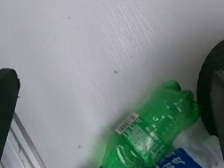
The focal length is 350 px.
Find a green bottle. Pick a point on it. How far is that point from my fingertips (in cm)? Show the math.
Where the fingertips would meet: at (112, 78), depth ≈ 14.9 cm
Green bottle: at (145, 138), depth ≈ 39.8 cm
Forward = object depth - fingertip depth = 39.8 - 14.9 = 24.9 cm
Right of the fingertips ≈ 2.9 cm
Down from the fingertips ≈ 9.6 cm
Straight-line distance = sqrt(forward^2 + right^2 + down^2) = sqrt(24.9^2 + 2.9^2 + 9.6^2) = 26.8 cm
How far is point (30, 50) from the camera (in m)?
0.44
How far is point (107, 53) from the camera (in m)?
0.46
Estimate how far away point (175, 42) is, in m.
0.48
